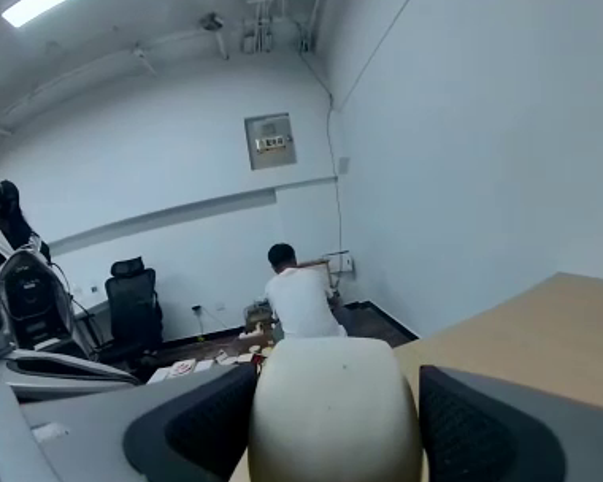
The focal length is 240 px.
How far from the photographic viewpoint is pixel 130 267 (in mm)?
2018

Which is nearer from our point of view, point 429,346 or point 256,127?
point 429,346

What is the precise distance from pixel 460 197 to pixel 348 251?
1504 millimetres

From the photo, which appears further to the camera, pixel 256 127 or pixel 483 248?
pixel 256 127

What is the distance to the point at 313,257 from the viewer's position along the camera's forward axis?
2375 millimetres

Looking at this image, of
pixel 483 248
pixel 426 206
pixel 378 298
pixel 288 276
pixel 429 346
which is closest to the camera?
pixel 429 346

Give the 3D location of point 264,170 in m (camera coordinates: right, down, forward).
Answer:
(-0.356, -0.660, 2.242)

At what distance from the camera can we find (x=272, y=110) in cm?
219.4

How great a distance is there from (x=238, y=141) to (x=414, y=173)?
1661 millimetres

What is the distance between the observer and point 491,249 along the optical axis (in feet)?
2.54

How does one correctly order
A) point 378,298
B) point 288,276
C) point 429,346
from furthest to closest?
point 378,298, point 288,276, point 429,346

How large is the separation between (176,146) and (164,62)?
3.010 ft

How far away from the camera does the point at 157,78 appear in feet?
6.71

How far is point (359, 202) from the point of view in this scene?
205.1cm

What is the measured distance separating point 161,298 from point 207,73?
2.27 metres

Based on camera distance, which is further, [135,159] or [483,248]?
[135,159]

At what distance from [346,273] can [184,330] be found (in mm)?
1794

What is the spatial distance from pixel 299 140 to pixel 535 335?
230.1 cm

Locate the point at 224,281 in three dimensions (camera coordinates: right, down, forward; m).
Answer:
(-0.770, 0.395, 2.371)

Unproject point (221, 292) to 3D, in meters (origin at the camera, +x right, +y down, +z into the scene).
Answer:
(-0.811, 0.509, 2.377)

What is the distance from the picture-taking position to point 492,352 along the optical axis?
1.038 feet

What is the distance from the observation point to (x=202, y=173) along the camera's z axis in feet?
7.18

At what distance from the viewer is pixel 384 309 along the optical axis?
1966mm
